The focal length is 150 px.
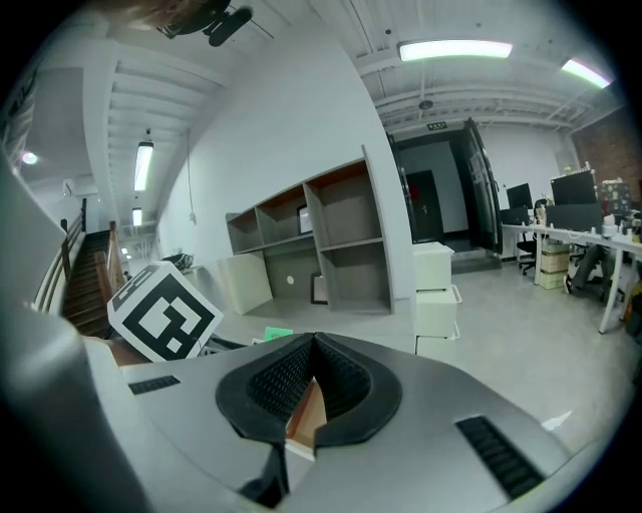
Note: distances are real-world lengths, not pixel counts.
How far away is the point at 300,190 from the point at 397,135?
2.774 m

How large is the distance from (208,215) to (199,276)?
2.785ft

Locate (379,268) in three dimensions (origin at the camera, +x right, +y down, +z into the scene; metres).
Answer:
(0.259, 0.048, 0.615)

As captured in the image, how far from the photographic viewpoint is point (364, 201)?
585 mm

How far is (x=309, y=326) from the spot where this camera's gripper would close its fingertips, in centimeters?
49.0

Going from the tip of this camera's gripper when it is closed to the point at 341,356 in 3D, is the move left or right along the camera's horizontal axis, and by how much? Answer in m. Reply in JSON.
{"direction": "right", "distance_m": 0.019}

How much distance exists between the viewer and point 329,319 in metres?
0.574

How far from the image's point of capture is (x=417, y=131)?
1932 mm

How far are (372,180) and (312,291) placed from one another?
574 mm

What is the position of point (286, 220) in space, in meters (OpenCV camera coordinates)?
(-0.172, -0.192, 0.788)

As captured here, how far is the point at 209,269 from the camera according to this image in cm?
137.3

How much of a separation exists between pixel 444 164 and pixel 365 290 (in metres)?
3.899

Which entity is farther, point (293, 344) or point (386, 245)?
point (386, 245)

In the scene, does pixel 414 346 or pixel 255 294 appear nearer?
pixel 414 346

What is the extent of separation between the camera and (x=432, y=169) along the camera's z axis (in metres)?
2.694

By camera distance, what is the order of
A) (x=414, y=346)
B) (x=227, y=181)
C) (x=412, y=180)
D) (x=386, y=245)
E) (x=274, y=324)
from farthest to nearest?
(x=412, y=180)
(x=227, y=181)
(x=274, y=324)
(x=386, y=245)
(x=414, y=346)

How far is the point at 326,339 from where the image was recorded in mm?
94

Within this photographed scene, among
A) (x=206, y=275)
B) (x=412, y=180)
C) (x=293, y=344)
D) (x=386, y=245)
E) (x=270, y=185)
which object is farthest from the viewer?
(x=412, y=180)

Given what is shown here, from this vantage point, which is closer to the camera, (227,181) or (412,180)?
(227,181)

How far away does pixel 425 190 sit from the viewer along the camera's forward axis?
321.0 centimetres

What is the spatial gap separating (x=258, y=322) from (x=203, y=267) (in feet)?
4.252

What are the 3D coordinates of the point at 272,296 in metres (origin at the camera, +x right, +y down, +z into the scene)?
(-0.304, 0.260, 0.956)

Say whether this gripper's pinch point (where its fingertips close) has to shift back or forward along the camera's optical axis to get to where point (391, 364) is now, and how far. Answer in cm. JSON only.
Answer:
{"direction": "back", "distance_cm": 4.9}

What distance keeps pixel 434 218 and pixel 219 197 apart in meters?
4.450

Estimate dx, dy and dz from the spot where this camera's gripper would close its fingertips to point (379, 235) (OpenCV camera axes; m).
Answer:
(0.255, -0.137, 0.479)

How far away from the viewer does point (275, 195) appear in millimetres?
639

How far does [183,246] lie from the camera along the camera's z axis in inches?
67.61
